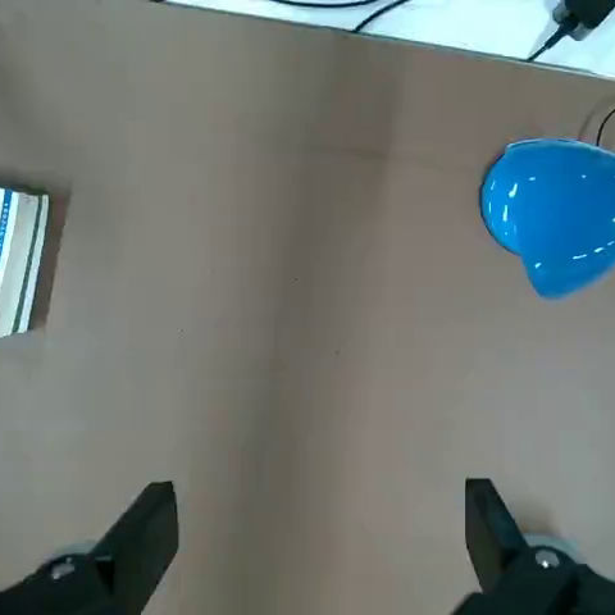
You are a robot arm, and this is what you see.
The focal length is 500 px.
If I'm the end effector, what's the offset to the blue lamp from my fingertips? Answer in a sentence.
Shift 0.136 m right, 0.100 m up and 0.150 m forward.

